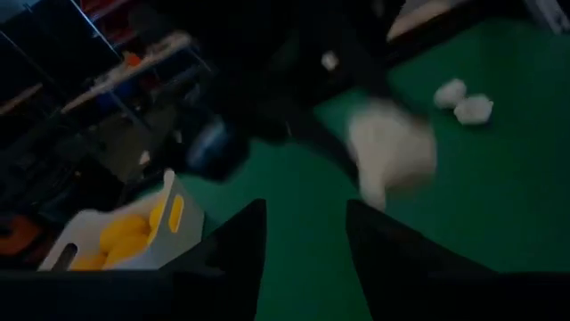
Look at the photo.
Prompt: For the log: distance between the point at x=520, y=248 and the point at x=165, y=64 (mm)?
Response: approx. 3251 mm

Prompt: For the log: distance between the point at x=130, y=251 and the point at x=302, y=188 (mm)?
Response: approx. 227 mm

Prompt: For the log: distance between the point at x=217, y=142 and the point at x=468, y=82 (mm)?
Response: approx. 355 mm

